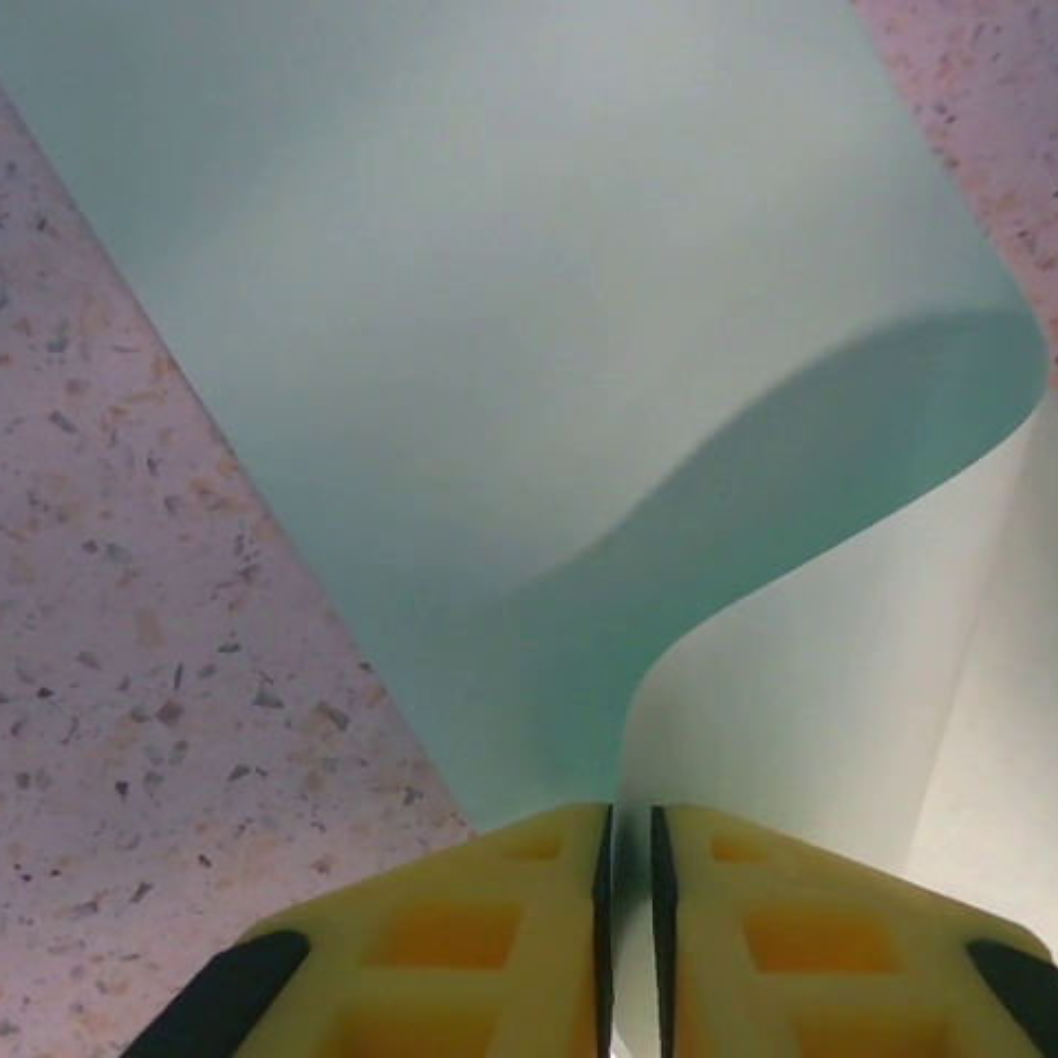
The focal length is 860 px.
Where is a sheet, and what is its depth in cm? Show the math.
Position in the image: (516, 287)
Edges: (352, 623), (977, 226)
Size in the image = √((977 - 352)² + (623 - 226)²) = 740 px
Real size ≈ 9.6 cm
Depth = focal length × real size / size in the image = 860 × 9.6 / 740 = 11.2 cm
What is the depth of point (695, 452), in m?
0.111
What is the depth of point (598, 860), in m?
0.075
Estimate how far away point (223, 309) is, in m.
0.107
